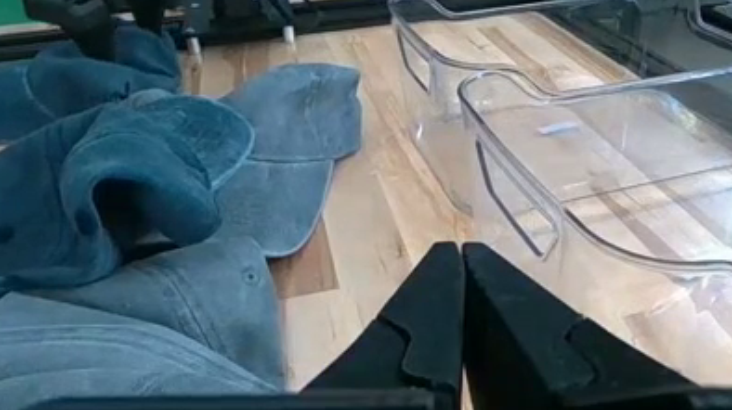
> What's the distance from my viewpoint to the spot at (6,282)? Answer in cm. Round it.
26 cm.
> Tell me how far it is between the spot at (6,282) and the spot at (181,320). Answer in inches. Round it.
3 in.
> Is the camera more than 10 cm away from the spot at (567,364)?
No.
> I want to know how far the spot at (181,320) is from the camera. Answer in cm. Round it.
26 cm.
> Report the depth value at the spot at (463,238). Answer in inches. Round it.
15 in.
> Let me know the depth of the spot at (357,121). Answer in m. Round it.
0.47 m.
